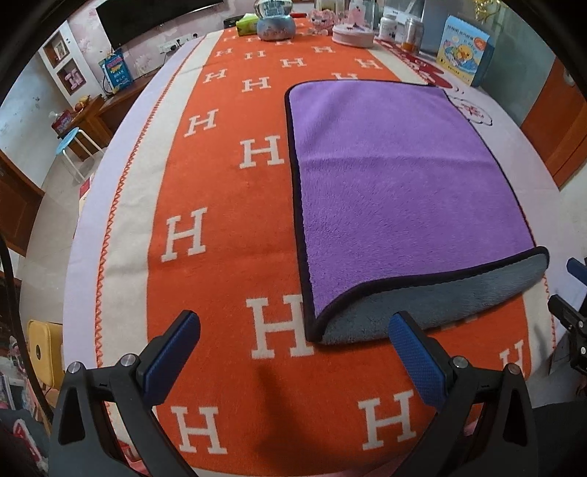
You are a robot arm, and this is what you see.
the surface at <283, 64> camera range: 0.32 m
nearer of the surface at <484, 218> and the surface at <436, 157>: The surface at <484, 218>
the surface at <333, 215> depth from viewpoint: 0.18 m
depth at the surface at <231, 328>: 0.16 m
